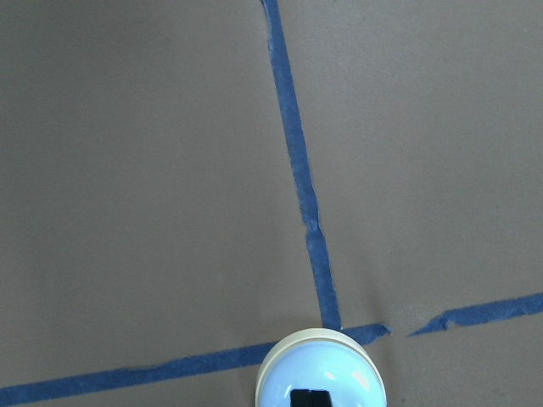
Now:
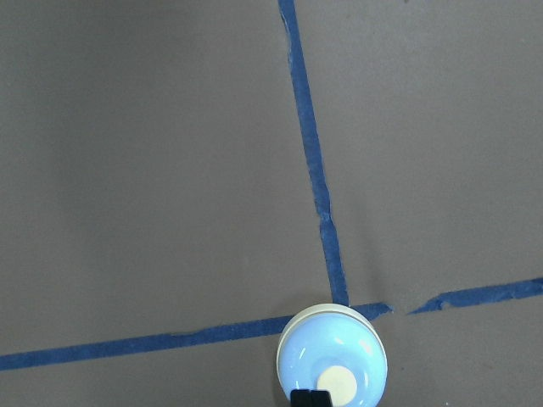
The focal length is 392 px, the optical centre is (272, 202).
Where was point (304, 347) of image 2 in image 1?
[292, 382]
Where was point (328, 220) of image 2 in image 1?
[316, 229]
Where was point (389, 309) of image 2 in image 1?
[388, 331]
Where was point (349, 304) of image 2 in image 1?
[342, 327]
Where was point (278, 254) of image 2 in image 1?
[258, 270]
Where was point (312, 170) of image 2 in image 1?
[297, 172]
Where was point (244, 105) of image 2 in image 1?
[218, 97]
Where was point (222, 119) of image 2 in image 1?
[192, 113]
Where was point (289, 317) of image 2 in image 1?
[271, 344]
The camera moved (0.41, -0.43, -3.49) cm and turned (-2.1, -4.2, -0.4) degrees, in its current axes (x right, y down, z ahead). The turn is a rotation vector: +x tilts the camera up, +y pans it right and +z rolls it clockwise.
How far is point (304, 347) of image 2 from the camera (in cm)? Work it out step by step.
Same point in image 1: (292, 382)
Lens distortion: small
With the camera's turn undone = (292, 382) rotated by (2.1, 4.2, 0.4) degrees = (319, 366)
Disparity in y = 366 - 347 = 19 px
Pixels from centre = 366 - 202 = 164 px
Depth = (focal length × move down - pixels from centre × move ahead) / disparity = (392 × (-0.43) - 164 × (-3.49)) / 19 = (-168.56 - (-572.36)) / 19 = 403.8 / 19 = 21.3 cm
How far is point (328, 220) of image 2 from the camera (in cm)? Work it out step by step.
Same point in image 1: (316, 229)
Lens distortion: small
With the camera's turn undone = (316, 229) rotated by (2.1, 4.2, 0.4) degrees = (345, 215)
Disparity in x = 345 - 328 = 17 px
Pixels from centre = 345 - 272 = 73 px
Depth = (focal length × move right - pixels from centre × move ahead) / disparity = (392 × 0.41 - 73 × (-3.49)) / 17 = (160.72 - (-254.77)) / 17 = 415.49 / 17 = 24.4 cm
